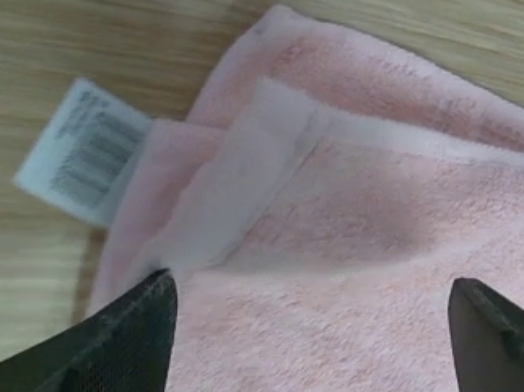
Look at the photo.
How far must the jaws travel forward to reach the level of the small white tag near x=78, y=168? Around 0.023 meters forward.
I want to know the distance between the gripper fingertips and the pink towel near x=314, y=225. It's 0.030 meters.
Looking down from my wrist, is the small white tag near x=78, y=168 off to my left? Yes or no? yes
